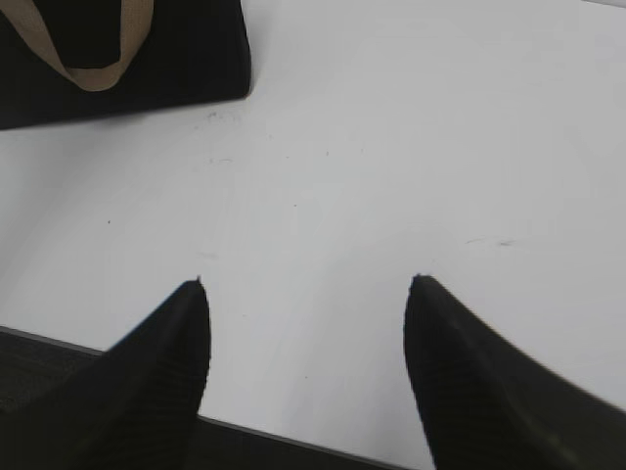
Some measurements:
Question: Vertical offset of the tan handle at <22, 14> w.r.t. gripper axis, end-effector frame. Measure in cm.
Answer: 6.2 cm up

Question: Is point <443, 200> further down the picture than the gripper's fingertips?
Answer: no

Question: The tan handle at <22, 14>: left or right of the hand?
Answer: left

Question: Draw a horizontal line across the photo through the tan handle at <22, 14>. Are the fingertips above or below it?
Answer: below

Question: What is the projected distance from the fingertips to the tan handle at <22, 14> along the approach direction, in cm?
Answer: about 31.2 cm

